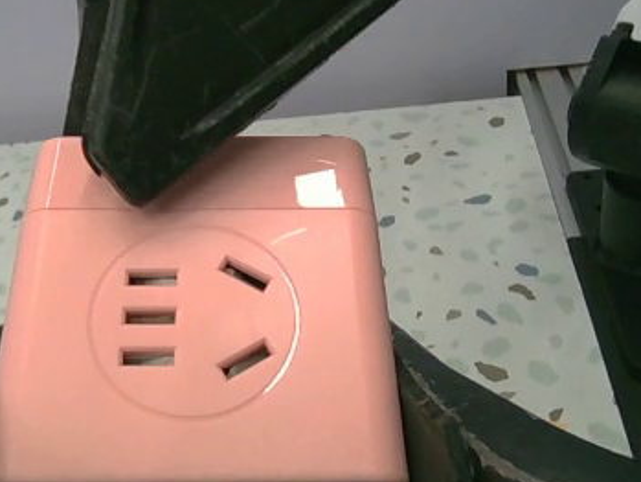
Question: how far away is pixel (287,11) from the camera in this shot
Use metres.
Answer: Depth: 0.113 metres.

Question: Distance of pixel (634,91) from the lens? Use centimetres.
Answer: It's about 39.3 centimetres away.

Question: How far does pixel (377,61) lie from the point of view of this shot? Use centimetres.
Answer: 73.1 centimetres or so.

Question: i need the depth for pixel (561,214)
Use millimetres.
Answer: The camera is 548 millimetres from pixel (561,214).

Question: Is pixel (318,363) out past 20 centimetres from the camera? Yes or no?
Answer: no

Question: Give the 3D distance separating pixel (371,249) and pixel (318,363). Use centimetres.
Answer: roughly 2.2 centimetres

